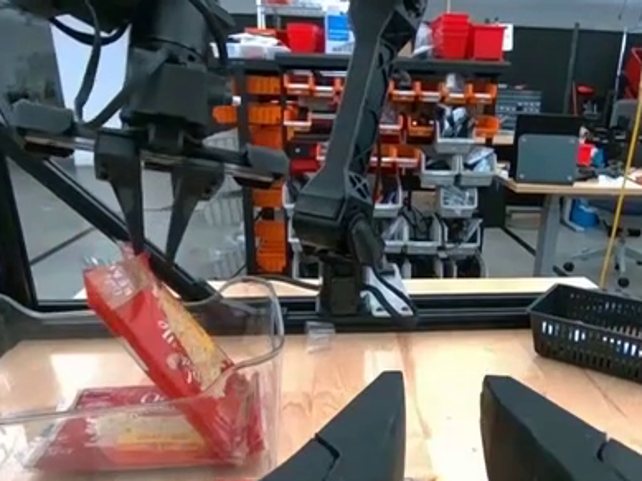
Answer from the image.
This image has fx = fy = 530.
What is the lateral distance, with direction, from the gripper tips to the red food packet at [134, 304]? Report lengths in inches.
Around 7.3 inches to the left.
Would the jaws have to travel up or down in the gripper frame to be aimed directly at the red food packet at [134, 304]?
The gripper should go down.
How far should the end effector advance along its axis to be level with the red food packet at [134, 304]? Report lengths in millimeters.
The red food packet at [134, 304]: 239 millimeters.
